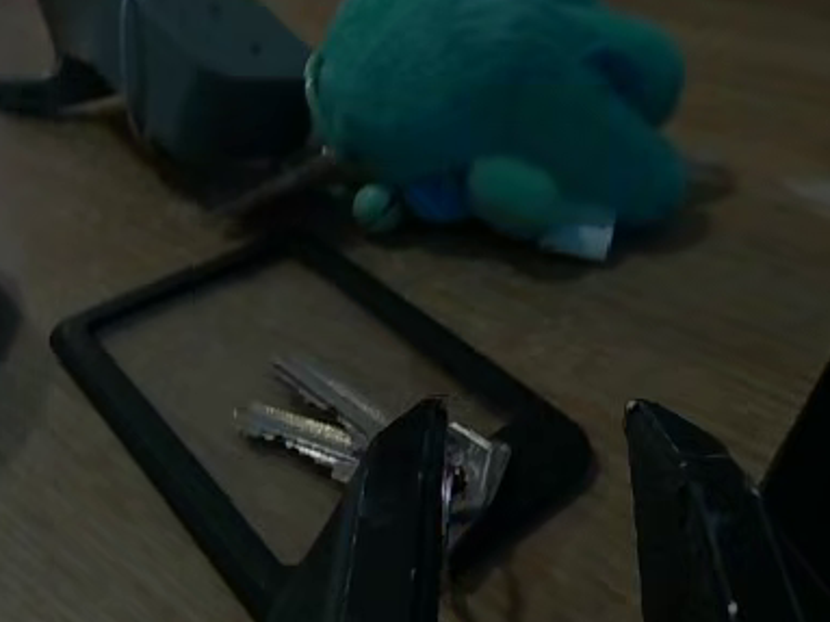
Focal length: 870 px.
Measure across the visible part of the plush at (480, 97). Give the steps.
Real size ≈ 9.5 cm
Opposite edges: (309, 76), (664, 121)
Apparent size = √((664 - 309)² + (121 - 76)²) = 358 px
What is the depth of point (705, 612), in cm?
7.6
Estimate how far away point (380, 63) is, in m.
0.212
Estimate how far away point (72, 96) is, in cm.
28.5
